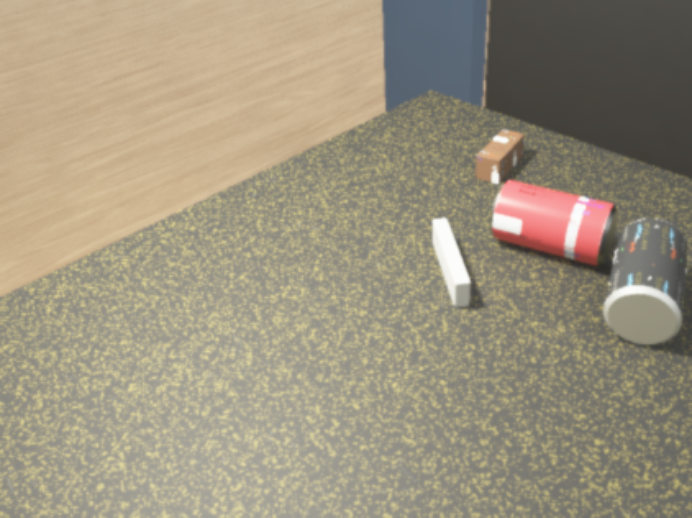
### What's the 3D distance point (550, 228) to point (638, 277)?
12 centimetres

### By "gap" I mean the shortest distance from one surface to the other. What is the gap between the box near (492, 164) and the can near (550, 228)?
8 centimetres

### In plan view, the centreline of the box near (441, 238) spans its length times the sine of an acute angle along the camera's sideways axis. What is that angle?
3 degrees

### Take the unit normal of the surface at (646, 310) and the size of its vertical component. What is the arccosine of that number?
90 degrees

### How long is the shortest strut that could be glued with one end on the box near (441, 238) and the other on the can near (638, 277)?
13 centimetres

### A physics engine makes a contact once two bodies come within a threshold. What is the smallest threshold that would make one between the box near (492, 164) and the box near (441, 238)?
14 centimetres

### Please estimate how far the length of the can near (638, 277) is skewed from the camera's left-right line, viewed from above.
66 degrees

